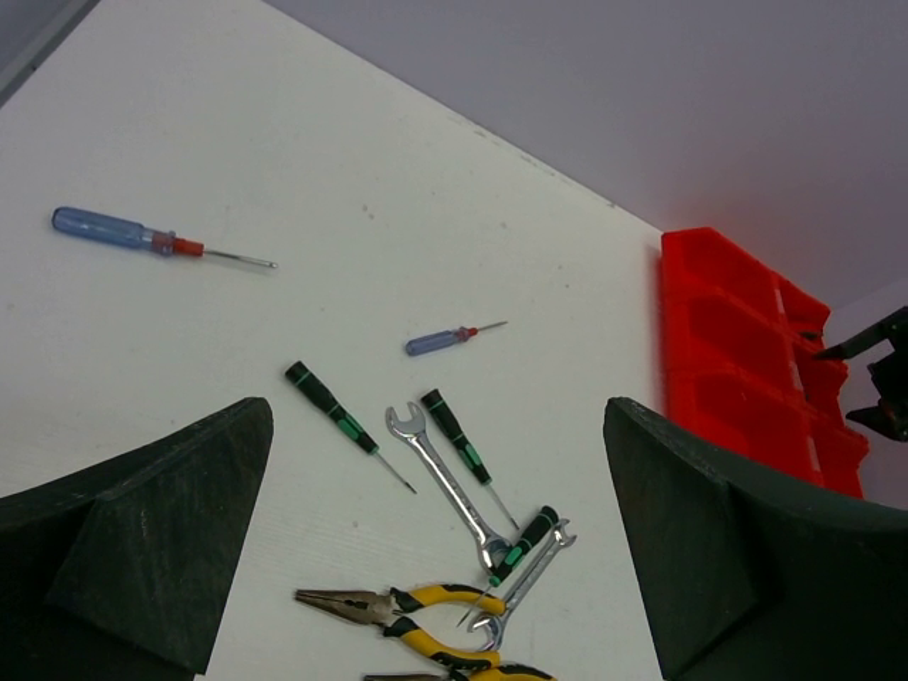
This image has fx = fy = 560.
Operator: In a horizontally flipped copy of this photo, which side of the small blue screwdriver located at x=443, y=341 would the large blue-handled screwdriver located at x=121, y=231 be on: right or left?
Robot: right
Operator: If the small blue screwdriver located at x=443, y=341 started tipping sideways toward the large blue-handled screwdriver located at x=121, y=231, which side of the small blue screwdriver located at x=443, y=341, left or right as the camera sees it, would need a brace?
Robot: left
